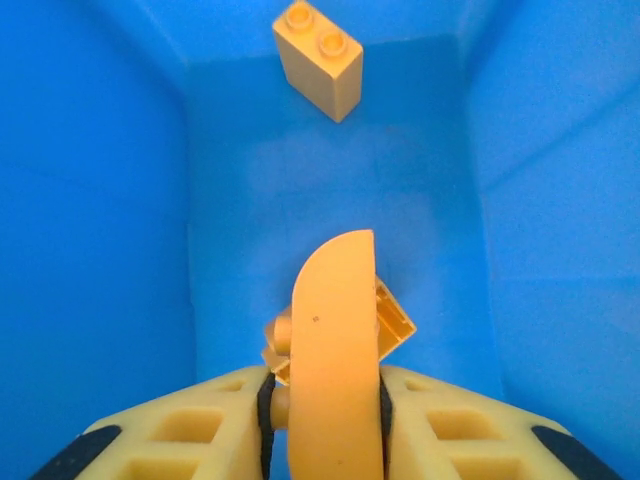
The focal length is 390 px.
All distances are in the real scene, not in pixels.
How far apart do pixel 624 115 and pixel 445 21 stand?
103 millimetres

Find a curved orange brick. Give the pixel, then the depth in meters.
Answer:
(335, 340), 0.084 meters

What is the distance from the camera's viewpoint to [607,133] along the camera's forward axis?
87 mm

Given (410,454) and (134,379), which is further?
(134,379)

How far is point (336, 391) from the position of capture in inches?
3.19

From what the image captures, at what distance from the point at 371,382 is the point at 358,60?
0.366 feet

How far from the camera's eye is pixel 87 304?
10.6cm

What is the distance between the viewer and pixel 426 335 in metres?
0.161

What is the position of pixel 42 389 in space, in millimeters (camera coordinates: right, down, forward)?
(-65, 35, 89)

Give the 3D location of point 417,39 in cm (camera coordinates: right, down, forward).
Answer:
(4.1, -8.7, 17.2)

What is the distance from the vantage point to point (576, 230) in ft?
0.334

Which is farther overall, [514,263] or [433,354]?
[433,354]

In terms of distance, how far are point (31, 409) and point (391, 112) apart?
15.9 centimetres

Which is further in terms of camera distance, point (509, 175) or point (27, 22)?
point (509, 175)

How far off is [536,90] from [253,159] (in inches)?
4.42

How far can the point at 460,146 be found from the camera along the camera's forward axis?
0.169 m

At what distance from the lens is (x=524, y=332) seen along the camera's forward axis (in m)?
0.135

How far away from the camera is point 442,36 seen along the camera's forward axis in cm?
17.0
